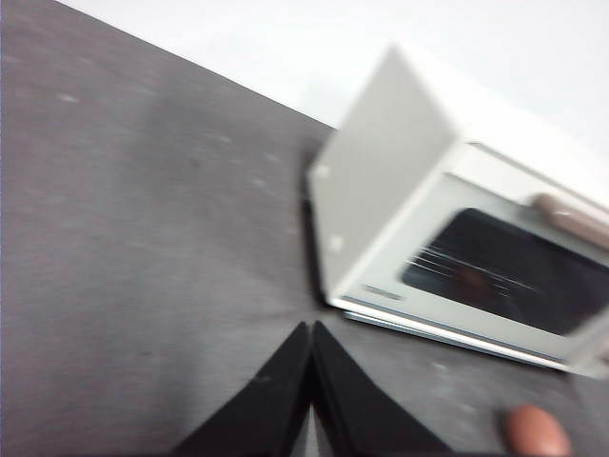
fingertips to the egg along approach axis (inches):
7.3
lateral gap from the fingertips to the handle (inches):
right by 6.6
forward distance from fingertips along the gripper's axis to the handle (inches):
6.8
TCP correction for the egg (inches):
right by 7.6; down by 8.9
